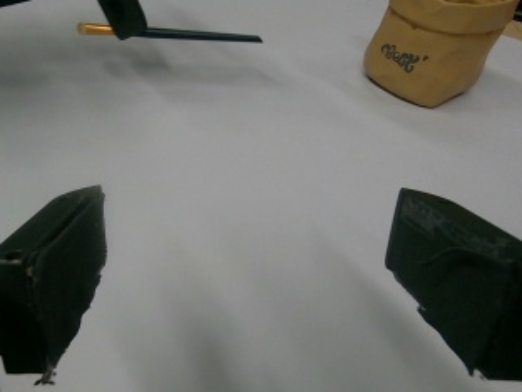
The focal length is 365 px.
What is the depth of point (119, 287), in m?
0.190
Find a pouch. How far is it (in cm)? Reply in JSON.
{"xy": [443, 47], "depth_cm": 24.8}
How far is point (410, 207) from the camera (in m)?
0.085
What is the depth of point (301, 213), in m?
0.216
